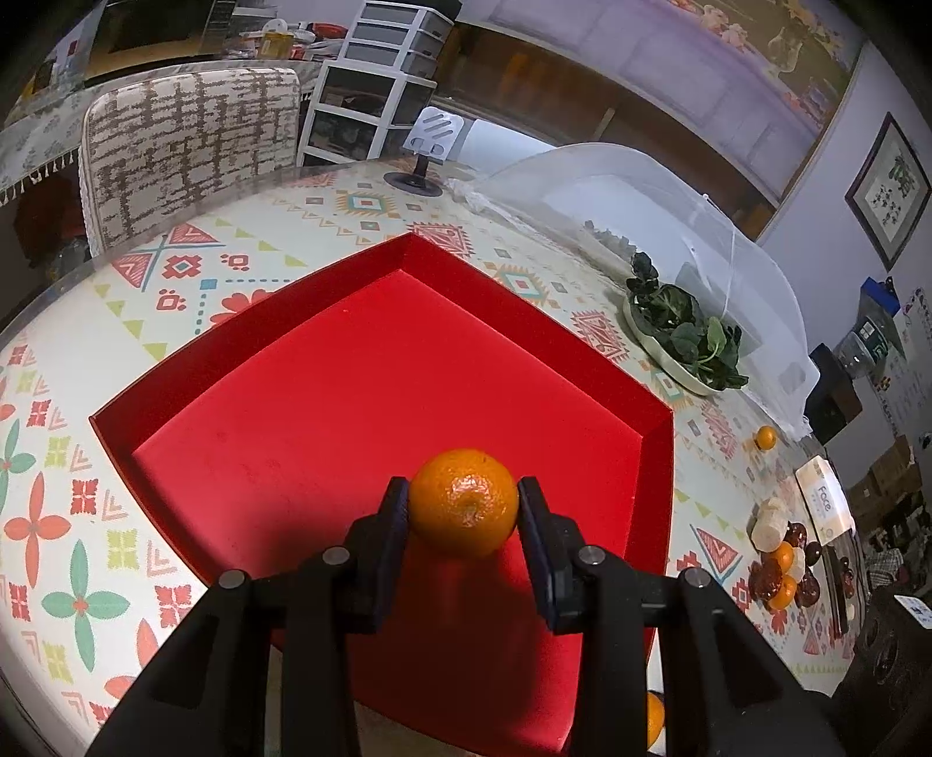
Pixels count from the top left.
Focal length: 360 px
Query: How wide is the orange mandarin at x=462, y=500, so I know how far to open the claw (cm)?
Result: 3.5 cm
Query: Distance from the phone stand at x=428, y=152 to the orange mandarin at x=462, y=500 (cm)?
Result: 42.2 cm
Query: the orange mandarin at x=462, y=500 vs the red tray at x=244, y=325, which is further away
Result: The red tray
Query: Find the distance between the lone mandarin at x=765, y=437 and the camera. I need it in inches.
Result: 13.7 in
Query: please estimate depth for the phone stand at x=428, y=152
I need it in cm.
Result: 36.7 cm
